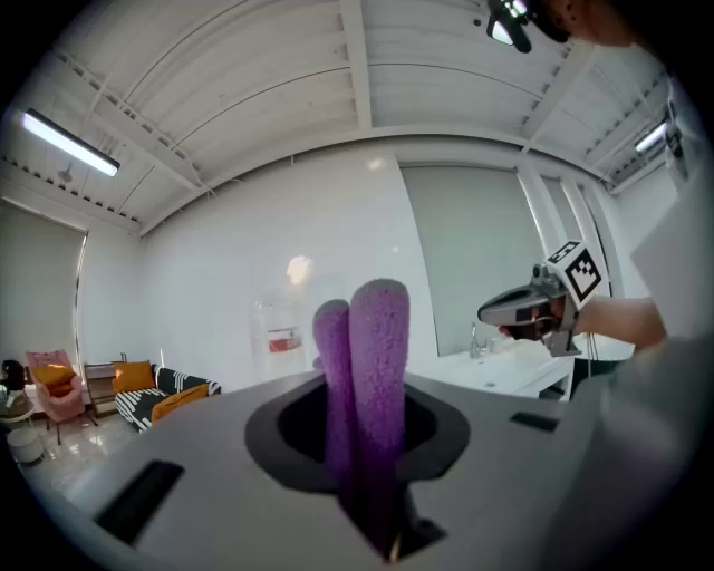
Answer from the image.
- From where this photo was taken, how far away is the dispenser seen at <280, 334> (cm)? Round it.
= 71
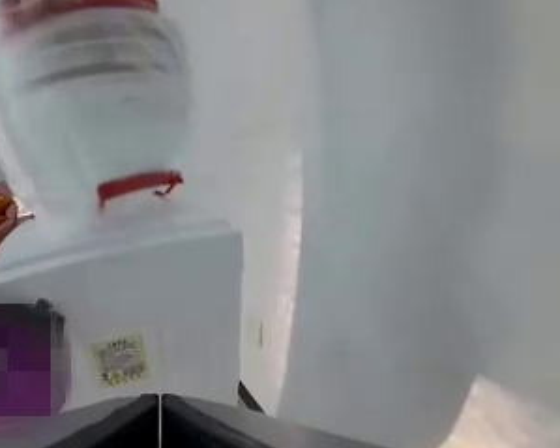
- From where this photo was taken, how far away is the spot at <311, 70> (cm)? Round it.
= 53
